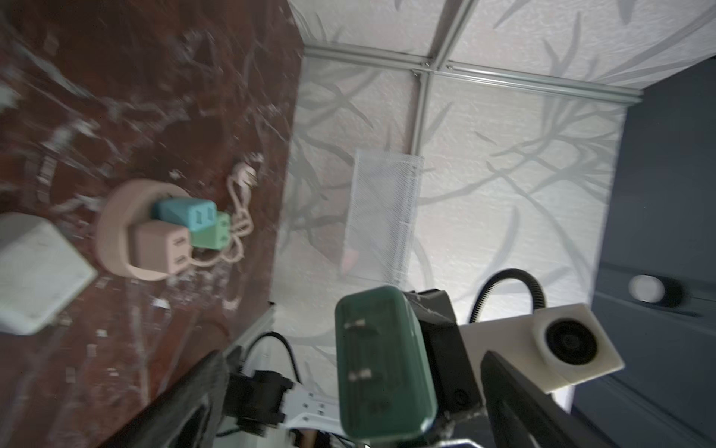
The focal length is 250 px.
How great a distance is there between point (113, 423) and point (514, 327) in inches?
16.75

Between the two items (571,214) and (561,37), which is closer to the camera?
(561,37)

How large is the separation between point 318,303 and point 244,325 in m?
0.243

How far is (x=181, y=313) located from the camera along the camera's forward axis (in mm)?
365

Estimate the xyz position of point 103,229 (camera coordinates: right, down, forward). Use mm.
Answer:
(-235, 5, 233)

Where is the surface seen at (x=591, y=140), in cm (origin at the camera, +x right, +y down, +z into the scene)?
(69.3, -22.8, 74.0)

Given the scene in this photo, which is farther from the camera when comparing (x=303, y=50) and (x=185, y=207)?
(x=303, y=50)

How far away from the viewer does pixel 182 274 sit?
351mm

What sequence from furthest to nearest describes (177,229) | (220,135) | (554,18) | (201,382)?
(554,18) → (220,135) → (177,229) → (201,382)

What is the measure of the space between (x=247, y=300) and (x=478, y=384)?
0.559 meters

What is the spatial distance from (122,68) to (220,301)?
36.9 centimetres

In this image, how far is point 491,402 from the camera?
88mm

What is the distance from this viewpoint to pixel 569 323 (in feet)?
0.496

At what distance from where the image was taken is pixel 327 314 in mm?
792

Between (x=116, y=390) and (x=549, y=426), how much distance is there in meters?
0.407

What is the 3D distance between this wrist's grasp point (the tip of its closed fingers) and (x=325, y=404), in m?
0.445

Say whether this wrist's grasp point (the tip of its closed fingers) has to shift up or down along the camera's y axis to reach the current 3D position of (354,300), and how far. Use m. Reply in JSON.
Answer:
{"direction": "up", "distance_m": 0.025}

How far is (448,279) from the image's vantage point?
2.541 ft

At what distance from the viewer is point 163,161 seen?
0.936 ft

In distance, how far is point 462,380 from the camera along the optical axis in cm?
15.3

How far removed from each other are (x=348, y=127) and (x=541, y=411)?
2.540 ft

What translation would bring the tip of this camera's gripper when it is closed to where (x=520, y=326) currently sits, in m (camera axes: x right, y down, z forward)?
(0.107, 0.012, 0.069)

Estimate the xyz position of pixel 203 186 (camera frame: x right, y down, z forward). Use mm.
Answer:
(-220, -50, 360)

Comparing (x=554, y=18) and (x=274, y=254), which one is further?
(x=274, y=254)

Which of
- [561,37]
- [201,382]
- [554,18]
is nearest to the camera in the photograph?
[201,382]

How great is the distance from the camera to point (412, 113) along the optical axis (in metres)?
0.760

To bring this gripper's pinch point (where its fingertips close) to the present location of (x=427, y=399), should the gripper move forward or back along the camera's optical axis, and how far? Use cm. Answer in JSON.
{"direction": "back", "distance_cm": 2.0}
